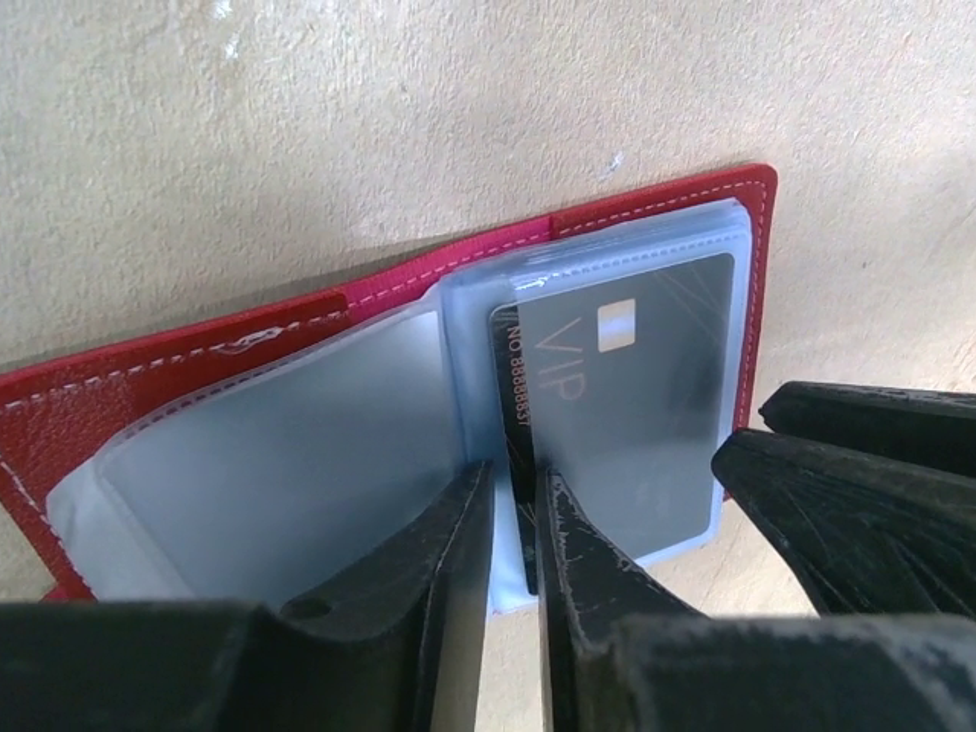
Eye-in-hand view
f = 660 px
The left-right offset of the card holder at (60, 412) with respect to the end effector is 3 inches to the left.
